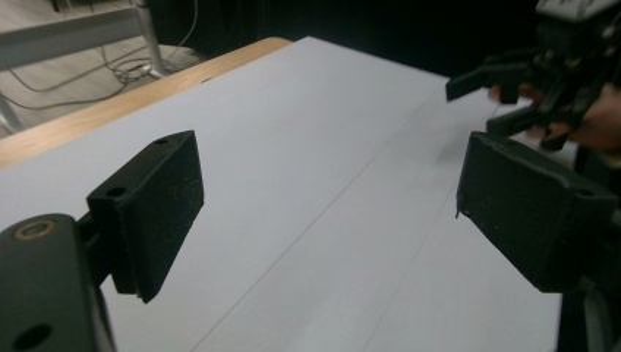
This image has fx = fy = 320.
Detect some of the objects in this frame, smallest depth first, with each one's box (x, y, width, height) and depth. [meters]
grey metal frame: [0, 1, 168, 131], 1.359 m
black cable: [100, 47, 51, 37], 1.913 m

